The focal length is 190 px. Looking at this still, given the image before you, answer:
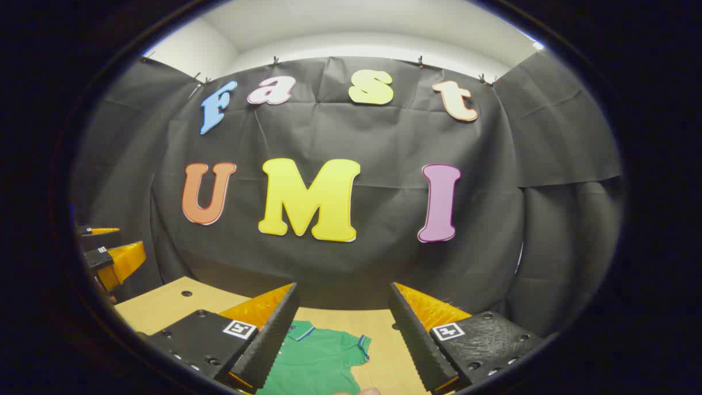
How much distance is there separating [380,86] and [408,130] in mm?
305

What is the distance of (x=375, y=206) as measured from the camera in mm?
602

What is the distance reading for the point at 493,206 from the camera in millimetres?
573

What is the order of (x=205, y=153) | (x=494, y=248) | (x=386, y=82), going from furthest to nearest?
(x=386, y=82)
(x=205, y=153)
(x=494, y=248)

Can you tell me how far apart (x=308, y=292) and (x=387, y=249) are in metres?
0.346

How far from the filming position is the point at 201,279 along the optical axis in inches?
21.82

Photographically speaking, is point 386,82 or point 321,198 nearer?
point 321,198

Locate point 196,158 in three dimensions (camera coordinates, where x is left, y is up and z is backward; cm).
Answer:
(71.3, 21.7, -61.1)

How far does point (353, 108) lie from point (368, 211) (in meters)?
0.480

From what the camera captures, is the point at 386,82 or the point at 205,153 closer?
the point at 205,153

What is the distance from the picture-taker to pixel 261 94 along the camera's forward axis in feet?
2.253

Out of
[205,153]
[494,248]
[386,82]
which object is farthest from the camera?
[386,82]

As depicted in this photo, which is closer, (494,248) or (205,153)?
(494,248)

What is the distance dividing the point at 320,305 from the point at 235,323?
686 millimetres

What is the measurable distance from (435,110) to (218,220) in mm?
1041

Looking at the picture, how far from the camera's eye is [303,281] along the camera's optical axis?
1.911 ft

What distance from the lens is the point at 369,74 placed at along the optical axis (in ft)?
2.360

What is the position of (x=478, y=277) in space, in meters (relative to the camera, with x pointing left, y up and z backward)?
(-0.515, -0.352, -0.541)

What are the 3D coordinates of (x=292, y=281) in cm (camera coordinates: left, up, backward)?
(21.0, -34.3, -57.9)

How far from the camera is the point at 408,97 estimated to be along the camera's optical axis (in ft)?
2.288

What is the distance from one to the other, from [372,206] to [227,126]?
2.497 ft

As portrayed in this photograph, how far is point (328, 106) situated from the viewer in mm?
682

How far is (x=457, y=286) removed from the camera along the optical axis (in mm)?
569
